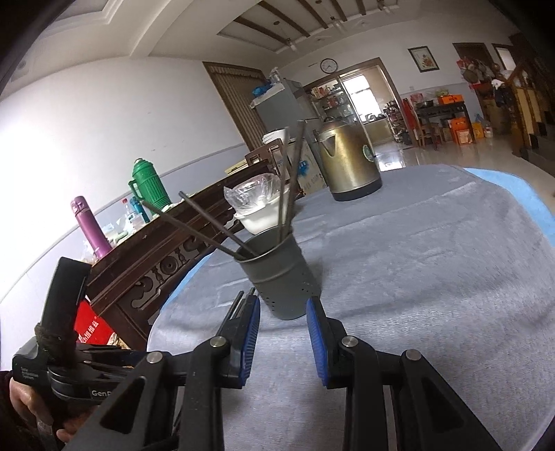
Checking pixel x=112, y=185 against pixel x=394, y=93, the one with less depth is pixel x=112, y=185.
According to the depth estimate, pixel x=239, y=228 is 85.4 cm from the camera.
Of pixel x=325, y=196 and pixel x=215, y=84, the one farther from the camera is pixel x=215, y=84.
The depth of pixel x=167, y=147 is 160.0 cm.
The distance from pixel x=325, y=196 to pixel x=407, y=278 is 49.3 cm.
